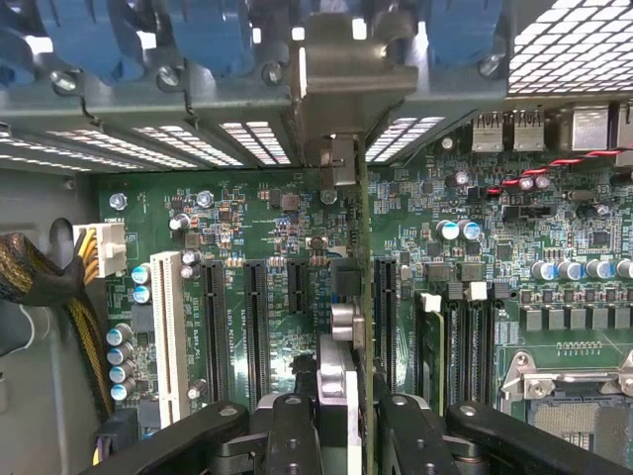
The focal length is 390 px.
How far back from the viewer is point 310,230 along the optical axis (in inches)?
7.34

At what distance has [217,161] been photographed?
0.515ft

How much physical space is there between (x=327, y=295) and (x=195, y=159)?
0.286 feet

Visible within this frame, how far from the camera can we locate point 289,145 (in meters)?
0.125

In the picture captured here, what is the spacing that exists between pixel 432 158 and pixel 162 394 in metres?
0.168

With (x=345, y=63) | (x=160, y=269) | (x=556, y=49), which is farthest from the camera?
(x=160, y=269)

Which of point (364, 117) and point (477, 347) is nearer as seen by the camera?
point (364, 117)

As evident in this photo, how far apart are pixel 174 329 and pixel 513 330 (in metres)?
0.162

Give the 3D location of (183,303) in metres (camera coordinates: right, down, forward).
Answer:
(-0.064, 0.029, 0.188)

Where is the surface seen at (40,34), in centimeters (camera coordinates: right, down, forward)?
(-5.1, -3.8, 7.1)

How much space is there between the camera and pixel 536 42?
99 millimetres

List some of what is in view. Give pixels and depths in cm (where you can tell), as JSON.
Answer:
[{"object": "motherboard", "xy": [495, 327], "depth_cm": 18.6}, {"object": "gpu", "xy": [343, 281]}]

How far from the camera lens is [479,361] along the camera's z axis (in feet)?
0.618

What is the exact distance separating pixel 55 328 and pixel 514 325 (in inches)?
8.27

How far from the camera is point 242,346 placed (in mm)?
191

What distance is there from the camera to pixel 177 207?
0.187 metres

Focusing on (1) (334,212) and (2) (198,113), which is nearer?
(2) (198,113)

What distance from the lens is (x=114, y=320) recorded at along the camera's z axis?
191 mm
